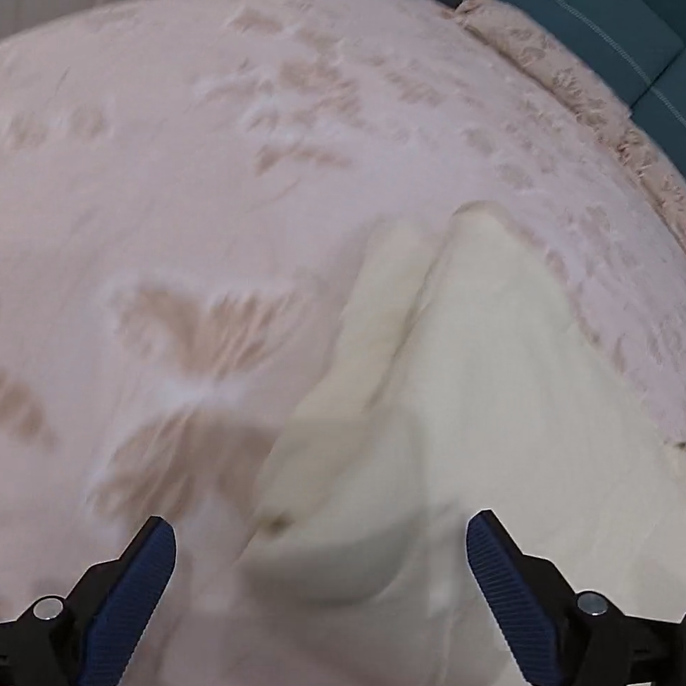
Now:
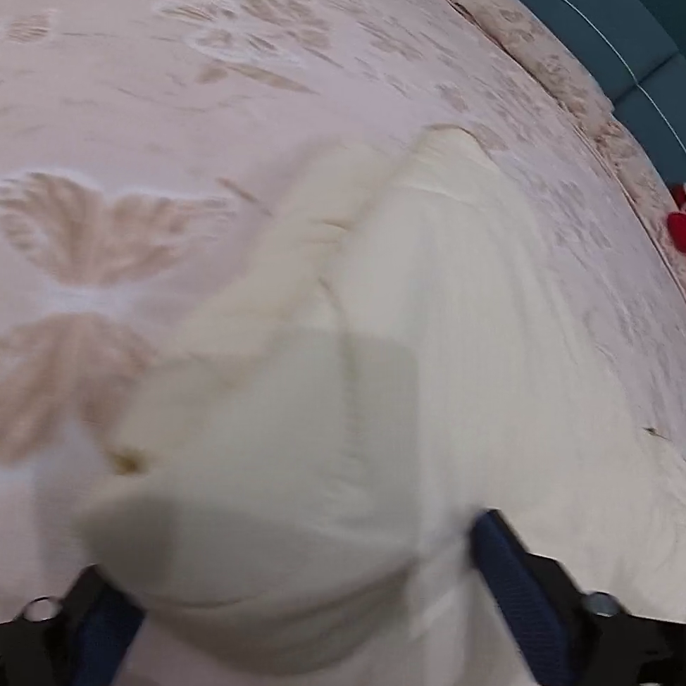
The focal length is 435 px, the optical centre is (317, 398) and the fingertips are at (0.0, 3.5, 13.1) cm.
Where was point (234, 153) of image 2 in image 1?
[302, 243]
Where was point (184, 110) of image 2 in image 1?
[250, 204]
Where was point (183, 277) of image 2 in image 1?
[279, 366]
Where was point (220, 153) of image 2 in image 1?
[290, 245]
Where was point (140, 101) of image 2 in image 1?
[211, 199]
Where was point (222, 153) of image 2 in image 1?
[292, 244]
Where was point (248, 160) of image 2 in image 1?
[315, 249]
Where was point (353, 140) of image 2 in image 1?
[399, 214]
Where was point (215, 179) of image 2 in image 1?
[290, 273]
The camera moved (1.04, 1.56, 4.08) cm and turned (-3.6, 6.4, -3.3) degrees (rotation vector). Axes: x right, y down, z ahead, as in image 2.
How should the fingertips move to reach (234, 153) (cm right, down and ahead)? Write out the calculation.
Match in image 1: (302, 243)
Lens distortion: too large to triangulate
Depth by eye: about 17.7 cm
Right of the camera: about -3.9 cm
Down from the camera: about -11.4 cm
From the fingertips = (right, down, depth) - fingertips = (-3.9, -11.4, 17.7) - (0.0, 3.5, 13.1) = (-3.9, -14.9, 4.6) cm
Is that point where the fingertips would close? no
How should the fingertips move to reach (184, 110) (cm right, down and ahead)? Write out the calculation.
Match in image 1: (250, 204)
Lens distortion: too large to triangulate
Depth by eye: about 16.9 cm
Right of the camera: about -6.4 cm
Down from the camera: about -13.9 cm
From the fingertips = (right, down, depth) - fingertips = (-6.4, -13.9, 16.9) - (0.0, 3.5, 13.1) = (-6.4, -17.4, 3.8) cm
Is that point where the fingertips would close? no
